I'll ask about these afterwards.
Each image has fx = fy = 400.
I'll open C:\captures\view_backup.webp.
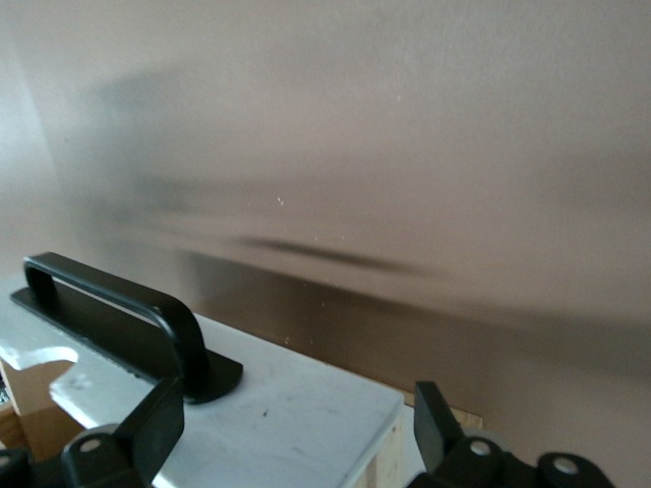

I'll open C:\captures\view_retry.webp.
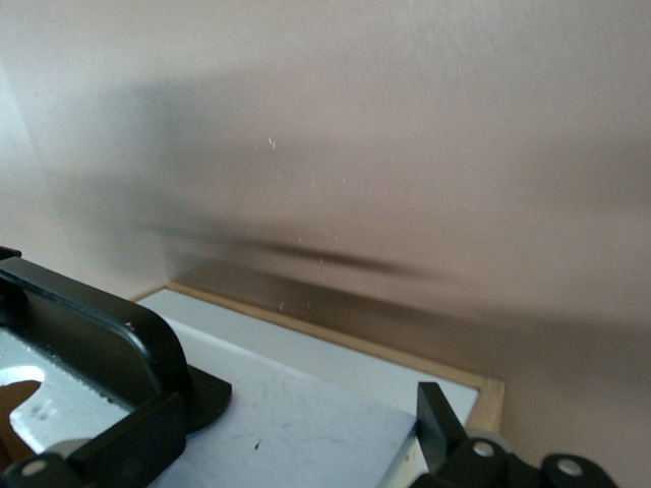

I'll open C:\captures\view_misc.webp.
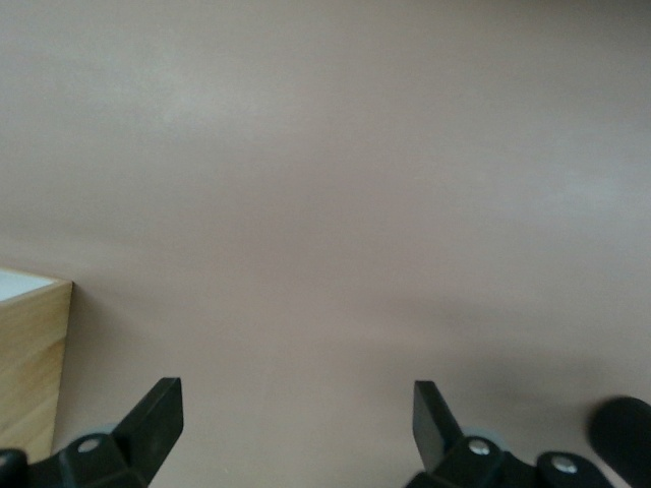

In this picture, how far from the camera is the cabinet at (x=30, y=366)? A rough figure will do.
~45 cm
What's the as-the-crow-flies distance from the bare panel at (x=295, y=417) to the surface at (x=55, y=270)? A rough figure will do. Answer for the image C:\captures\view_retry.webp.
~61 cm
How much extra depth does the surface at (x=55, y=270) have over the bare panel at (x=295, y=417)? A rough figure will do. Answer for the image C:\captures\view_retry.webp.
~46 cm
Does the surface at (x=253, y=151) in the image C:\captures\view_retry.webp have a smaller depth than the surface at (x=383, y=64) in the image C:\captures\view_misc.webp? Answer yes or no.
yes
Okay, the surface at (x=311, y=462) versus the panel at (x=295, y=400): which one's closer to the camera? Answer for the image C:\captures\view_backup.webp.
the surface at (x=311, y=462)
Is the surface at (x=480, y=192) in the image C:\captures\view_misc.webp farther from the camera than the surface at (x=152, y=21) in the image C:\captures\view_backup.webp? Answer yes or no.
yes
